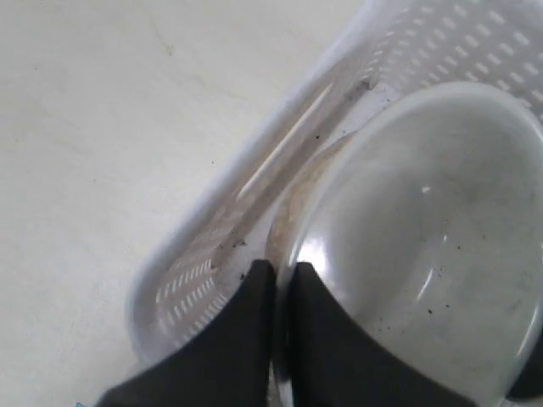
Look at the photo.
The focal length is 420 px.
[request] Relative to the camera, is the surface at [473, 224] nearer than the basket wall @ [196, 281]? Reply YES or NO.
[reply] YES.
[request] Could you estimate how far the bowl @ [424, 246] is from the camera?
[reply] As far as I can tell, the bowl @ [424, 246] is 0.178 metres from the camera.
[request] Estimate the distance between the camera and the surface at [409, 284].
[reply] Measured from the camera, the surface at [409, 284] is 0.177 metres away.
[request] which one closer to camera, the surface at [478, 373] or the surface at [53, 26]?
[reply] Of the surface at [53, 26] and the surface at [478, 373], the one nearer the lens is the surface at [478, 373].
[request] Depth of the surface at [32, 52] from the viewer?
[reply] The image puts the surface at [32, 52] at a depth of 0.200 metres.
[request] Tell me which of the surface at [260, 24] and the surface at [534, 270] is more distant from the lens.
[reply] Ranking the surface at [260, 24] and the surface at [534, 270] by depth, the farther comes out as the surface at [260, 24].
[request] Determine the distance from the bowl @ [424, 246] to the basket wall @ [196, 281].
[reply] From the bowl @ [424, 246] to the basket wall @ [196, 281] it is 0.105 metres.
